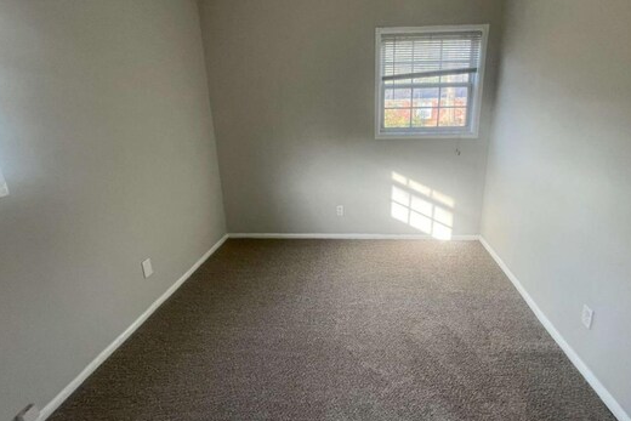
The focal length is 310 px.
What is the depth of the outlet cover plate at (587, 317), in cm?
168.4
